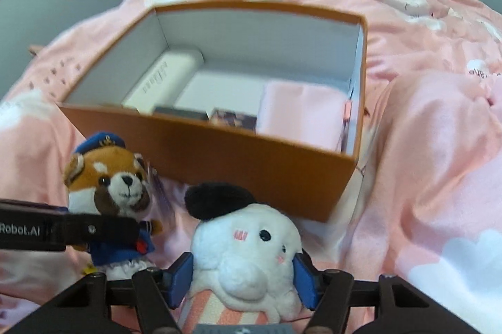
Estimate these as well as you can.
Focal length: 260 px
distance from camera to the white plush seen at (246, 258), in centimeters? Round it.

12

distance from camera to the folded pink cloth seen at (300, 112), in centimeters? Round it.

24

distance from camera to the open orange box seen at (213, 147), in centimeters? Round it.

20

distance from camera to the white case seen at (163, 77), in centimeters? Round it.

34

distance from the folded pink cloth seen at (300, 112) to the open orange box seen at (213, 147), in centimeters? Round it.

10

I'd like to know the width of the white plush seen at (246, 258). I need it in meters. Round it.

0.05

